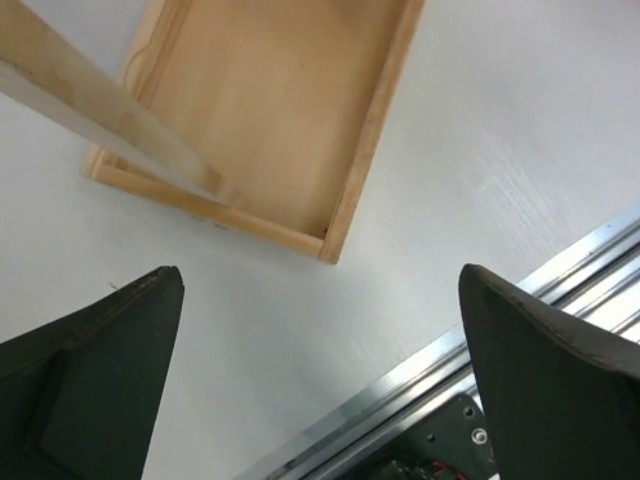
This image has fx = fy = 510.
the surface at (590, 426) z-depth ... 7.9 cm
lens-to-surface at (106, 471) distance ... 10.2 cm
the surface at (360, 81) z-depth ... 47.8 cm
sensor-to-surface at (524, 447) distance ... 10.5 cm
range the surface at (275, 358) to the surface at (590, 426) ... 40.6 cm
